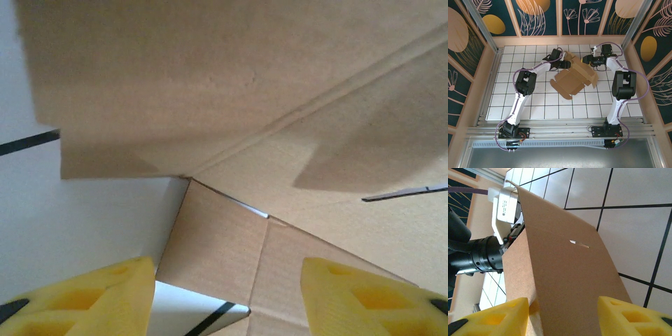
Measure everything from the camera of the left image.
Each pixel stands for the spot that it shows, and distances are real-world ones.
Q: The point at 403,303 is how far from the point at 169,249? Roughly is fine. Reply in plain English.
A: They're about 9 cm apart.
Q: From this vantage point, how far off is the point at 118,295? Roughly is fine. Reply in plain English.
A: Maybe 7 cm.
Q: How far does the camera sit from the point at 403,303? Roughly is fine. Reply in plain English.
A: Depth: 6 cm.
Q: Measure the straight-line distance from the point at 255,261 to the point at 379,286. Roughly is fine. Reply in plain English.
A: 8 cm
